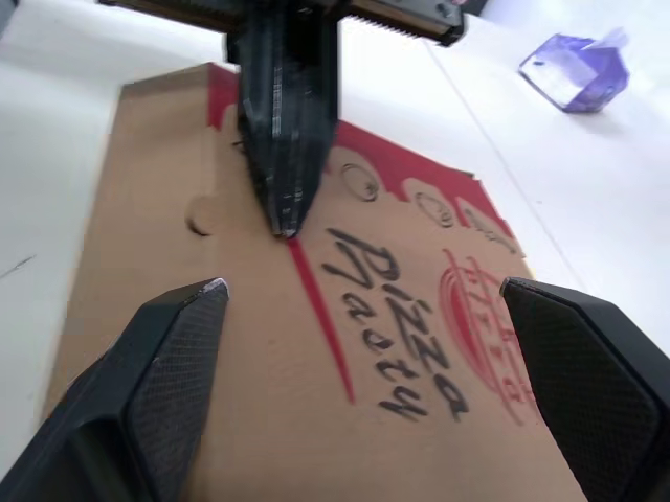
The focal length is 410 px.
Can you tell how far the surface at column 269, row 74 is from the camera?
(A) 12.7 centimetres
(B) 9.0 centimetres
Answer:
A
Distance of the surface at column 470, row 383 from the lens?
(A) 5.9 centimetres
(B) 14.4 centimetres
(C) 9.2 centimetres
(D) 22.5 centimetres
Answer:
B
I need the depth offset of the surface at column 374, row 347 relative to the surface at column 329, row 454, please.
(A) 4.3 centimetres
(B) 3.1 centimetres
Answer:
B
So how far away from us is the surface at column 199, row 460 in this picture?
(A) 14.2 centimetres
(B) 8.2 centimetres
Answer:
B
Work out how far the surface at column 269, row 74 is from the surface at column 329, row 454.
(A) 6.0 centimetres
(B) 11.0 centimetres
Answer:
B
19 centimetres — is the surface at column 222, row 390 closer than that to the camera?
(A) Yes
(B) No
Answer:
A
Estimate depth: the surface at column 113, row 305.
(A) 56.2 centimetres
(B) 18.0 centimetres
(C) 10.2 centimetres
(D) 31.8 centimetres
Answer:
C
